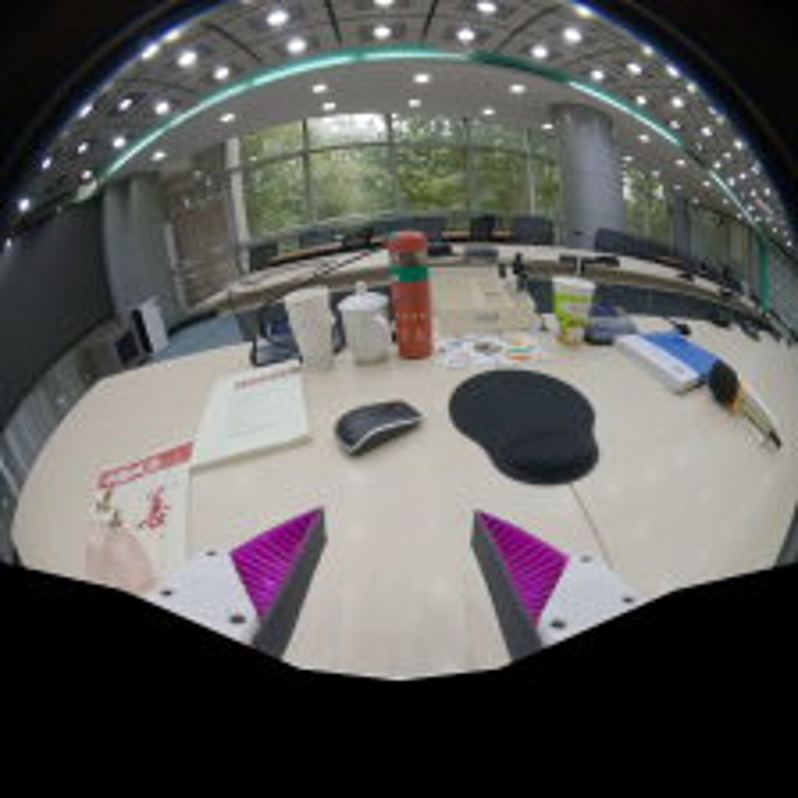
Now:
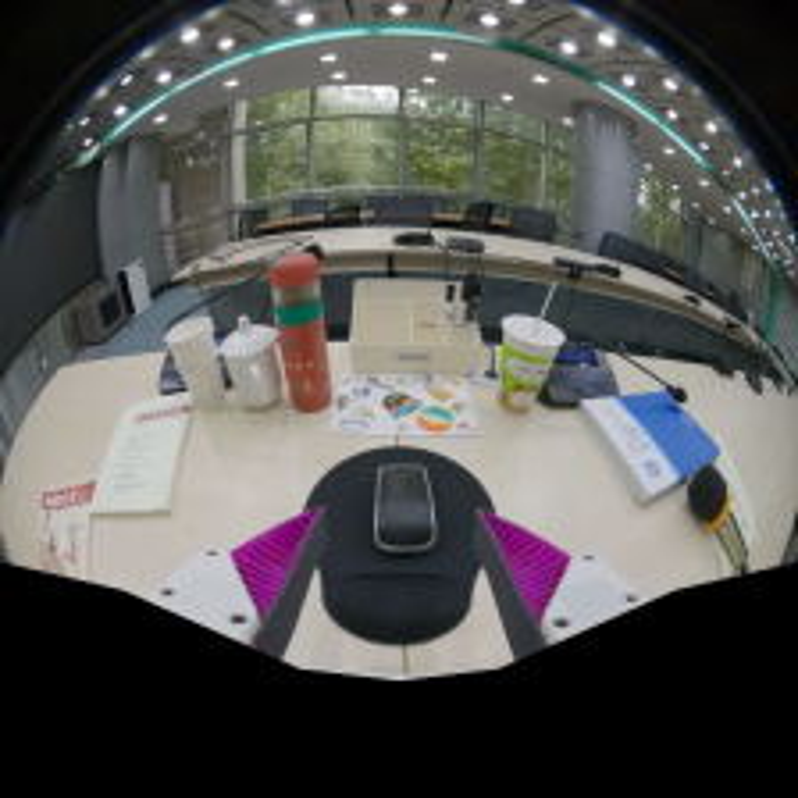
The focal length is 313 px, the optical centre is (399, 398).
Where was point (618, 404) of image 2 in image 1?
[641, 338]
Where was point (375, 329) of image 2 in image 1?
[452, 301]
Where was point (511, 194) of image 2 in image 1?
[501, 208]
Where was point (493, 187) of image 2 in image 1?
[483, 203]
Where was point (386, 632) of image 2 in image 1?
[553, 470]
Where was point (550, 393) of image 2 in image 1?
[591, 335]
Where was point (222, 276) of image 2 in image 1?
[258, 297]
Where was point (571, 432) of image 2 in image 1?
[614, 357]
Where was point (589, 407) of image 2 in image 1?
[622, 341]
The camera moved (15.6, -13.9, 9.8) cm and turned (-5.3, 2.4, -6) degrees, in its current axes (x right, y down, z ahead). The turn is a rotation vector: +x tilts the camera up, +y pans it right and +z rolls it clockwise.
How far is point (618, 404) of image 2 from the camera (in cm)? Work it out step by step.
In image 1: (641, 338)
Lens distortion: too large to triangulate
Depth ≈ 44.9 cm
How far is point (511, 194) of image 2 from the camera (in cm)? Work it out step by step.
In image 1: (501, 208)
Lens distortion: too large to triangulate
Depth ≈ 425.3 cm
